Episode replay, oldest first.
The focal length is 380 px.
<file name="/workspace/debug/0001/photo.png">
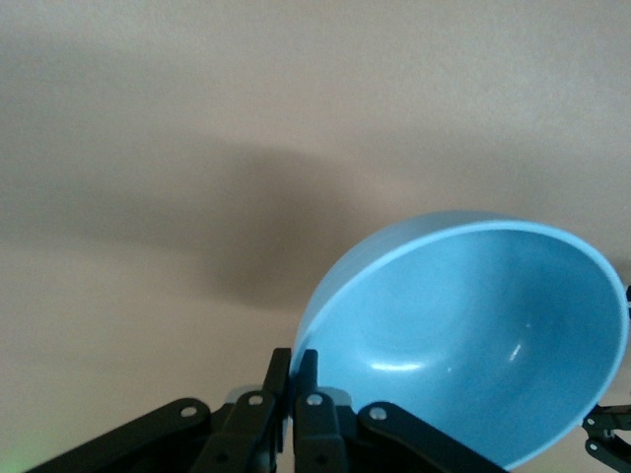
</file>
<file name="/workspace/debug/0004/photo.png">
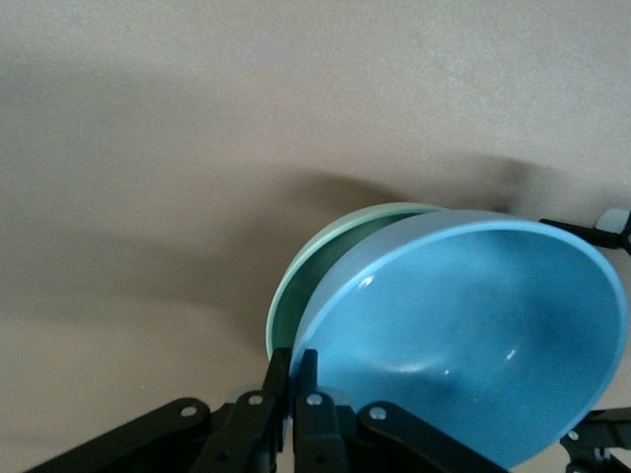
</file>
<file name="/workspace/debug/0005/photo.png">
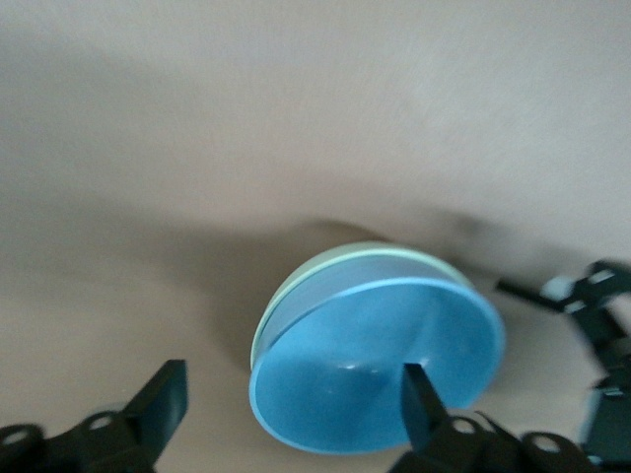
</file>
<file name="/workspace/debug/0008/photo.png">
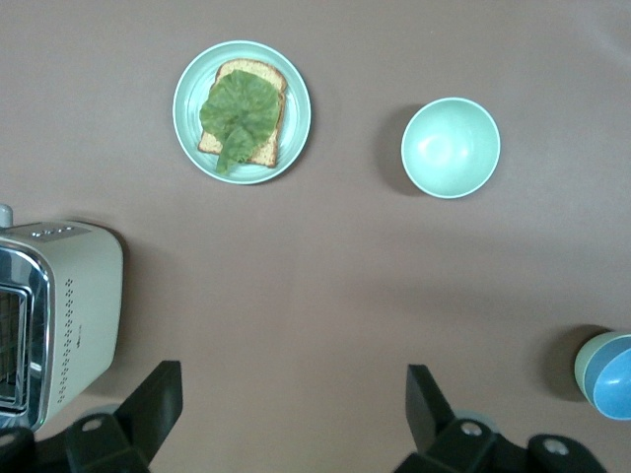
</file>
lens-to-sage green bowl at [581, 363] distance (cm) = 58.0
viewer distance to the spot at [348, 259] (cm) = 60.0
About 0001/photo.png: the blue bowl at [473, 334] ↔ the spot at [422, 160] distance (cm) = 14.6
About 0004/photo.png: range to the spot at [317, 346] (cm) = 17.6
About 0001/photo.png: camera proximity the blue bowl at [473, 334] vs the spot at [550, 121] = blue bowl at [473, 334]
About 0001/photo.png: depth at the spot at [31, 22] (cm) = 24.1
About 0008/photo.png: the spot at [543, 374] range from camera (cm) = 62.5
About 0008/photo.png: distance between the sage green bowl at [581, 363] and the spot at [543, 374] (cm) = 6.4
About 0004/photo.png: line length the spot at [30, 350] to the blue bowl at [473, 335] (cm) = 26.0
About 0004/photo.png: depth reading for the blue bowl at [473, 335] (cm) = 18.3
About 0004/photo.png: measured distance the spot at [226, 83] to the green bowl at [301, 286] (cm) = 10.6
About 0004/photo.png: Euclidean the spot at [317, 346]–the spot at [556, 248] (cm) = 10.5
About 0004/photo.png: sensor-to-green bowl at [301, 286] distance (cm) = 18.3
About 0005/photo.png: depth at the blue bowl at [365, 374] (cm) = 25.9
